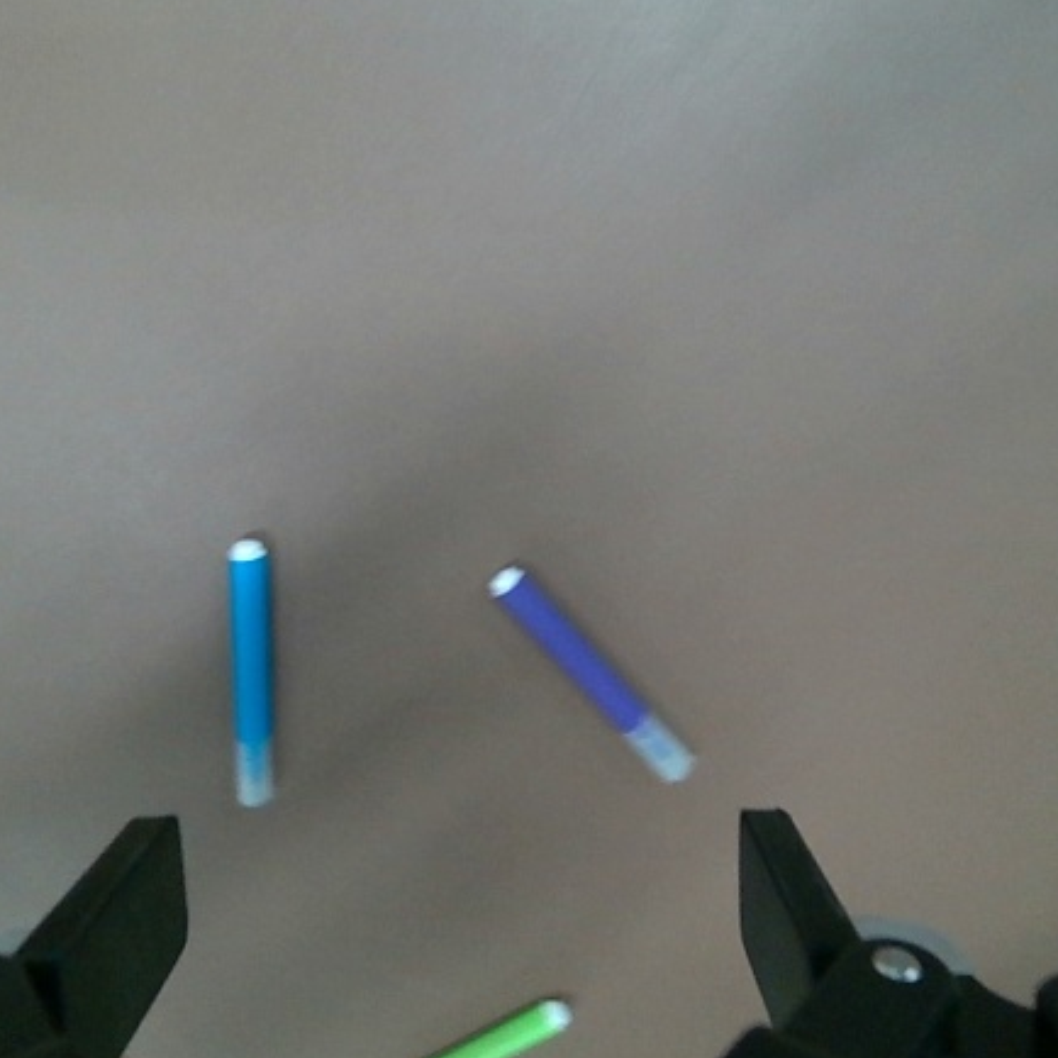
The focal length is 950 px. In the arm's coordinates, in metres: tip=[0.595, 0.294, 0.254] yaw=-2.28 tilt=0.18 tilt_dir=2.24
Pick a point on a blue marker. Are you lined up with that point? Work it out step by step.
Blue marker: pixel (515, 591)
Where the gripper would land: (513, 455)
Error right in the image ≈ 0.000 m
Error up in the image ≈ -0.059 m
Image right, in the arm's axes = (cos(yaw), sin(yaw)) = (cos(-2.28), sin(-2.28)) = (-0.651, -0.759)
Image up, in the arm's axes = (-sin(yaw), cos(yaw)) = (0.759, -0.651)
Move = error right × image right + error up × image up = 0.000 × (-0.651, -0.759) + (-0.059) × (0.759, -0.651) = (-0.045, 0.038) m
New position = tip + move = (0.595, 0.294) + (-0.045, 0.038) = (0.550, 0.332) m
Distance to move = √((-0.045)² + 0.038²) = 0.059 m
Lined up (within 0.02 m)? 0.059 ≥ 0.02, so no
